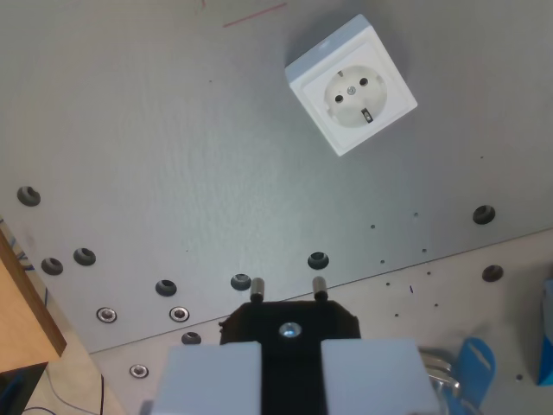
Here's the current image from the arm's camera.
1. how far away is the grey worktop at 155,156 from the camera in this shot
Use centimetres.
39.5
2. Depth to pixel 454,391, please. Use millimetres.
490
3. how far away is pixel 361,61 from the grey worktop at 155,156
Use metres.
0.168
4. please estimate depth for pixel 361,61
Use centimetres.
32.0
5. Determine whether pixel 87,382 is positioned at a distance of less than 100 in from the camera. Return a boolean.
True
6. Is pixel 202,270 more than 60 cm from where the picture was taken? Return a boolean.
False
